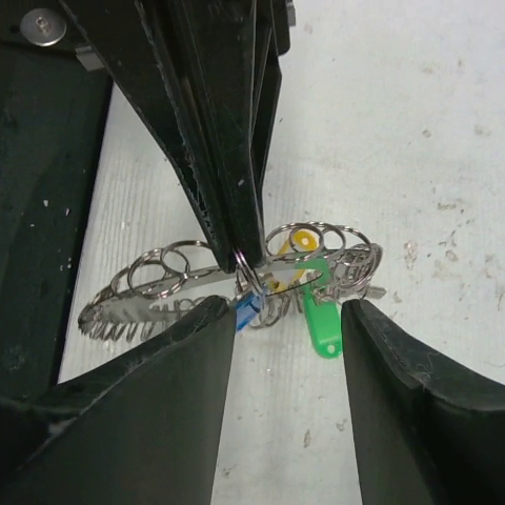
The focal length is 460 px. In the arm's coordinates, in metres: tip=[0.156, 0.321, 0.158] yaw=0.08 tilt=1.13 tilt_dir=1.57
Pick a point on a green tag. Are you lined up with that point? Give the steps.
Green tag: pixel (322, 310)
Going straight down, the gripper lands at: (250, 339)
Error right in the image ~ 0.047 m
Error up in the image ~ 0.018 m
Image right, in the arm's axes = (cos(yaw), sin(yaw)) = (cos(0.08), sin(0.08)) = (0.997, 0.080)
Image up, in the arm's axes = (-sin(yaw), cos(yaw)) = (-0.080, 0.997)
Move = error right * image right + error up * image up = 0.047 * (0.997, 0.080) + 0.018 * (-0.080, 0.997) = (0.045, 0.022) m
New position = tip + move = (0.156, 0.321) + (0.045, 0.022) = (0.201, 0.343) m
Length of the move = sqrt(0.045**2 + 0.022**2) = 0.050 m
Lined up (within 0.02 m)? 0.050 >= 0.02, so no
